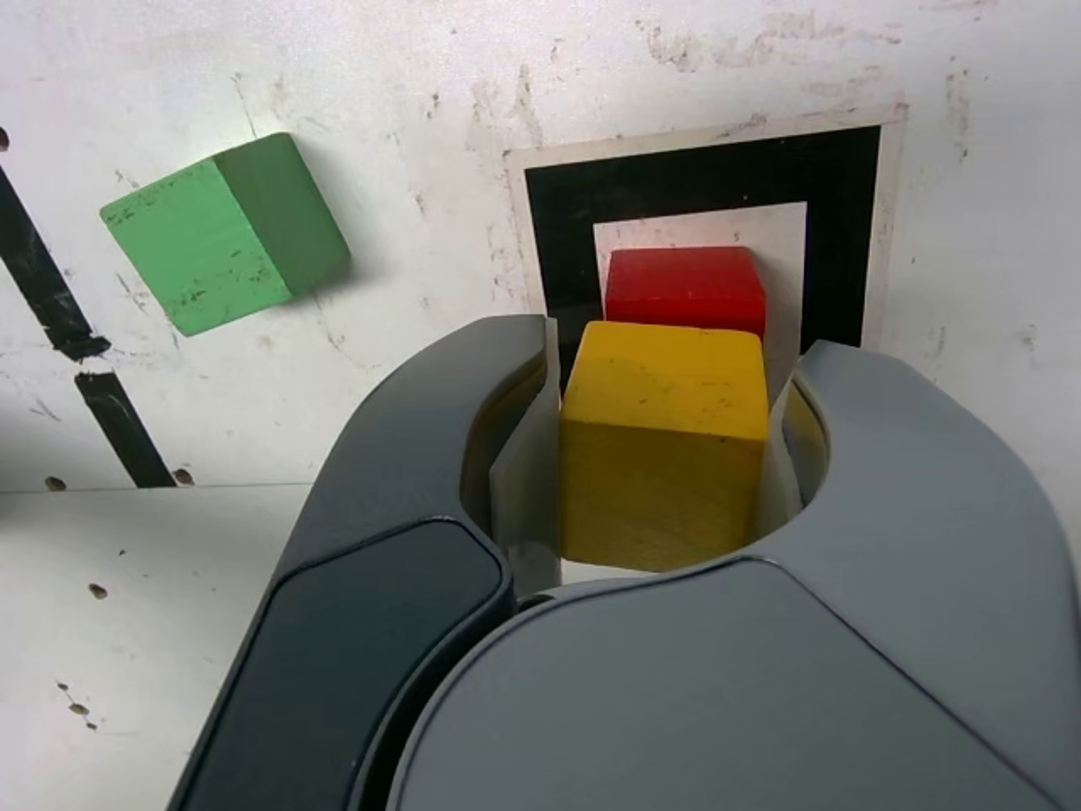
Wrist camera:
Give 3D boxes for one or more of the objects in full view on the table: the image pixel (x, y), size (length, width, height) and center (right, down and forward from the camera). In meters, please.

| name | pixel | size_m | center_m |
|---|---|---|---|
| green cube | [249, 228] | [0.041, 0.041, 0.041] | [-0.087, -0.051, 0.192] |

